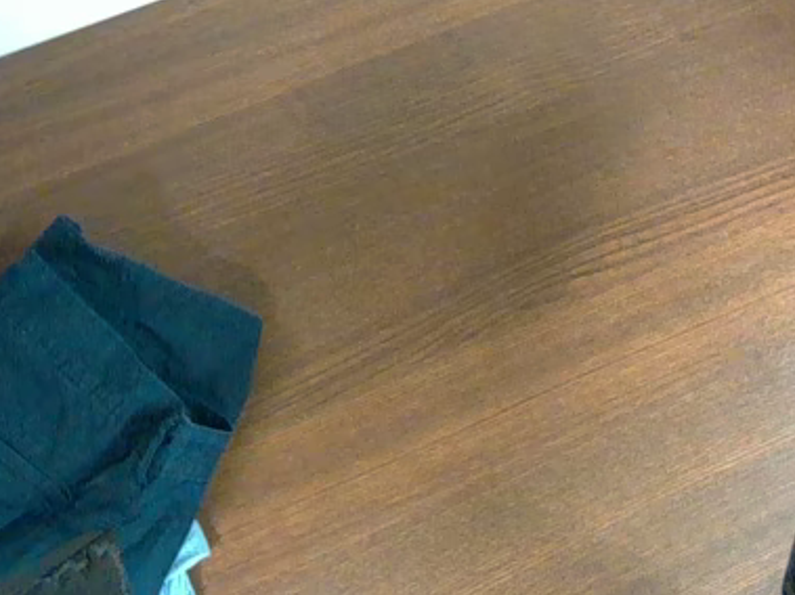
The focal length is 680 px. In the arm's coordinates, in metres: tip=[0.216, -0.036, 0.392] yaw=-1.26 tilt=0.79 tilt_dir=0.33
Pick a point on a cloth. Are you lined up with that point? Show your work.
Cloth: at (32, 434)
Spot straight below the gripper: (469, 557)
Gap right in the image: about -0.283 m
Gap up in the image: about 0.073 m
Image right, in the arm's axes = (cos(yaw), sin(yaw)) = (cos(-1.26), sin(-1.26)) = (0.306, -0.952)
Image up, in the arm's axes = (-sin(yaw), cos(yaw)) = (0.952, 0.306)
Move = gap right * image right + gap up * image up = -0.283 * (0.306, -0.952) + 0.073 * (0.952, 0.306) = (-0.017, 0.292) m
New position = tip + move = (0.216, -0.036) + (-0.017, 0.292) = (0.199, 0.256) m
Distance to move = sqrt((-0.017)^2 + 0.292^2) = 0.292 m
Lined up (within 0.02 m)? 0.292 >= 0.02, so no
